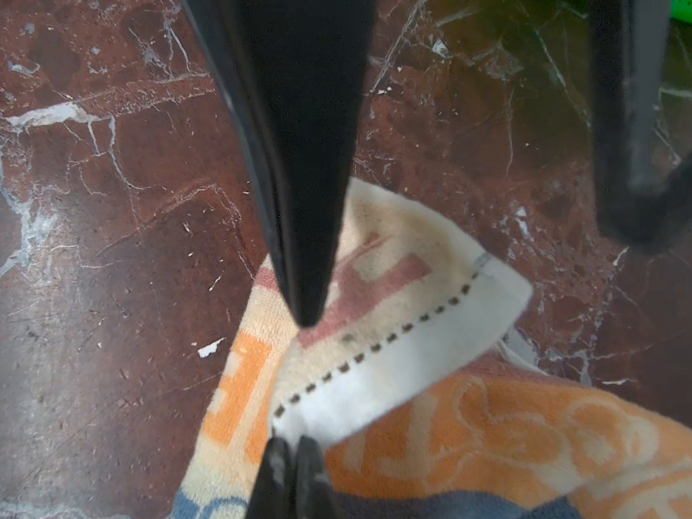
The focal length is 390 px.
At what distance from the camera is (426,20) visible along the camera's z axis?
0.830 feet

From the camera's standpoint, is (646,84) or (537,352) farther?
(537,352)

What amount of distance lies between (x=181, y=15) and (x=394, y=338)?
21.6 cm

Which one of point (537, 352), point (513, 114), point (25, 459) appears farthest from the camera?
point (513, 114)

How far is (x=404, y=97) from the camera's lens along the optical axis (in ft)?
0.77

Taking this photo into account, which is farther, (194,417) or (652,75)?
(194,417)

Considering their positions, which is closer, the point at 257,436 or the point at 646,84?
the point at 646,84

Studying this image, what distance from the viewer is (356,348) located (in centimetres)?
10.4

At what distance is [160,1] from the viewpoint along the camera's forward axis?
20.8cm

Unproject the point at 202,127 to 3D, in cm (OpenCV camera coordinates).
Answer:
(-7.9, -6.8, 19.9)

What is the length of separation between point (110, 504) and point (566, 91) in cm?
32.9

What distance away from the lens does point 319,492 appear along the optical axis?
77 mm

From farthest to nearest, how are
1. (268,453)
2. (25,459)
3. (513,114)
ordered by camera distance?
(513,114)
(25,459)
(268,453)

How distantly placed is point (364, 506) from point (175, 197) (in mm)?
155

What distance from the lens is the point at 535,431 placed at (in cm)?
18.1

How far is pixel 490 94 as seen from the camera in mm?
252

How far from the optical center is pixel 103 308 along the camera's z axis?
0.551 feet

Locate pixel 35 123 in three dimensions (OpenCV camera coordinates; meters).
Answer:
(-0.161, -0.066, 0.175)

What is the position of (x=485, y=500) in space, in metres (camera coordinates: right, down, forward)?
(0.048, 0.081, 0.155)

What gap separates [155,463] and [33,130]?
16.5 cm

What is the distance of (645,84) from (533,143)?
0.15 metres

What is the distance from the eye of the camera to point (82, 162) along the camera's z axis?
0.18m

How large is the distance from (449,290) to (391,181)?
0.12m
